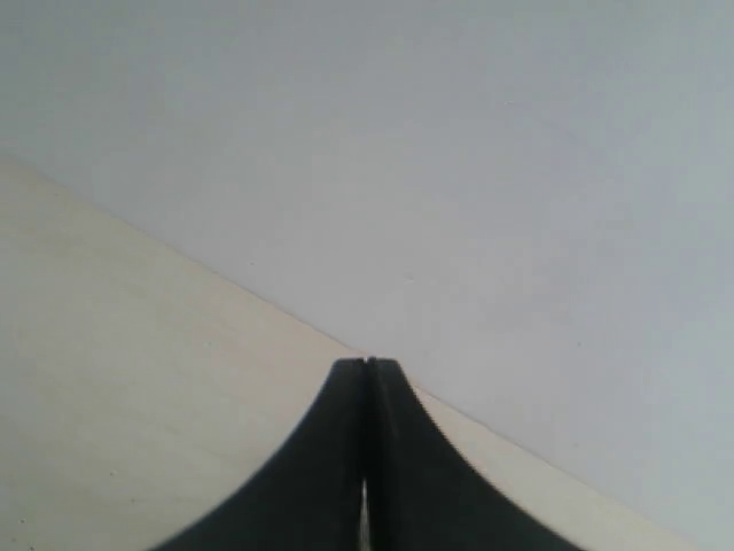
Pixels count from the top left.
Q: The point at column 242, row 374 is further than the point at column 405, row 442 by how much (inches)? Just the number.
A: 18.0
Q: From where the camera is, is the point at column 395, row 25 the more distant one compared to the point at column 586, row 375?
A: no
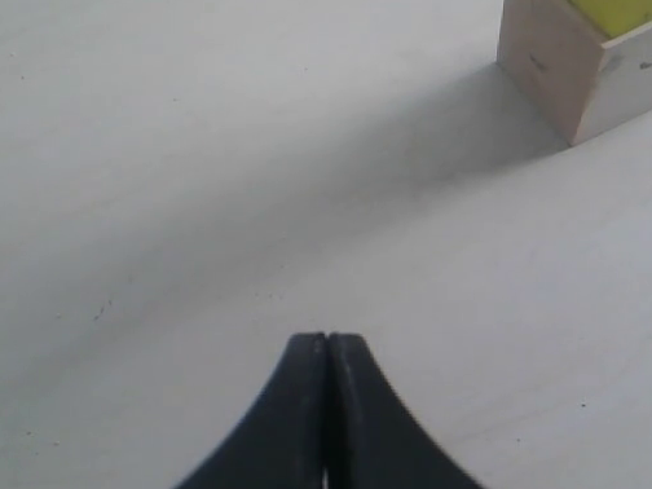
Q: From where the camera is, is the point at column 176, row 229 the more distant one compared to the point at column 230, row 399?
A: yes
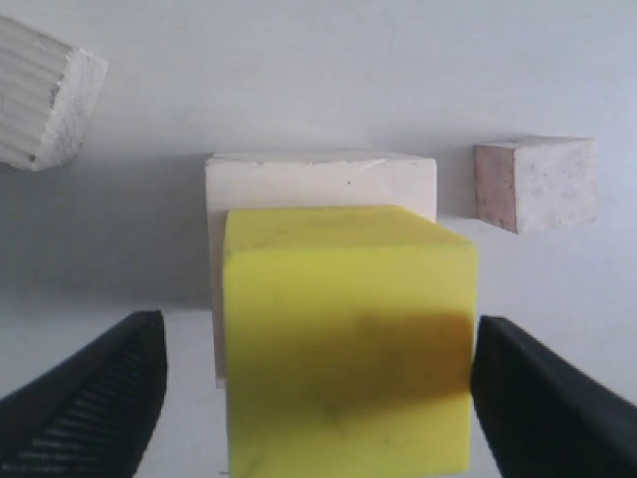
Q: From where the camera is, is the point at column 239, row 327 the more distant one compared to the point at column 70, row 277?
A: no
